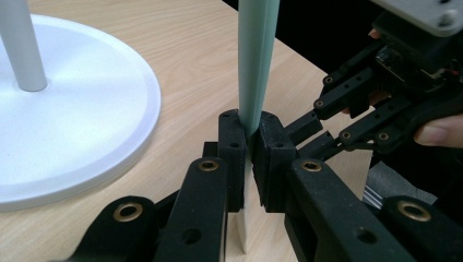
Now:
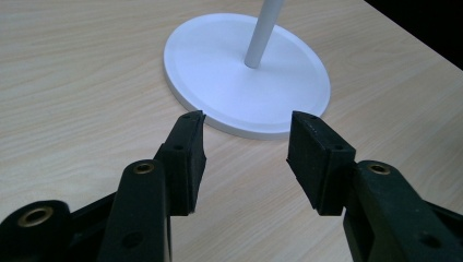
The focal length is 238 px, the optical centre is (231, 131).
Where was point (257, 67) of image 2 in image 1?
[44, 88]
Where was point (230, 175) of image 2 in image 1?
out of view
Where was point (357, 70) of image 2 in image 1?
[206, 74]
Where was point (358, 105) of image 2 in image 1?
[204, 116]
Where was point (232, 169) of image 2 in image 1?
out of view
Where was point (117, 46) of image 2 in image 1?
out of view
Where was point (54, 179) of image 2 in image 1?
out of view
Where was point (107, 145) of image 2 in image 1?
out of view
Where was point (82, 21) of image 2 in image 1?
out of view
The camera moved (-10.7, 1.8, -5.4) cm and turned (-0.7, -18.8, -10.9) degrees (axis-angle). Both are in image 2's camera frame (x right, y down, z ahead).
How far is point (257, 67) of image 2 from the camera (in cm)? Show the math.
Same point in image 1: (44, 88)
Lens distortion: small
Corrected for the turn = (44, 88) rotated by (0.7, 18.8, 10.9) degrees = (156, 70)
Parallax in x = 156 − 257 = -101 px
Pixels from centre = 156 − 231 = -75 px
Depth = (focal length × move right − pixels from centre × move ahead) / parallax = (238 × (-10.7) − (-75) × (-5.4)) / (-101) = (-2546.6 − 405) / (-101) = -2951.6 / (-101) = 29.2 cm
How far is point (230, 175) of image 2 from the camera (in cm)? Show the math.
Same point in image 1: out of view, so can't triangulate
Depth ≈ 21.6 cm
